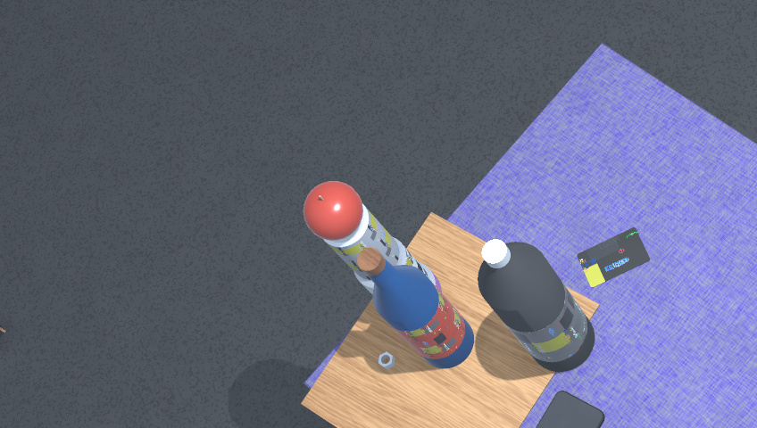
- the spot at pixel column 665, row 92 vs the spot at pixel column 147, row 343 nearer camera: the spot at pixel column 665, row 92
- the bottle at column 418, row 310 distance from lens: 2.07 m
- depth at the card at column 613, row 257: 2.21 m
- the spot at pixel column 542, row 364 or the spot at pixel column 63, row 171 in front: the spot at pixel column 542, row 364
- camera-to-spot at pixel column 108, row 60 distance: 3.54 m
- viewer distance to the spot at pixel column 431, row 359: 2.20 m
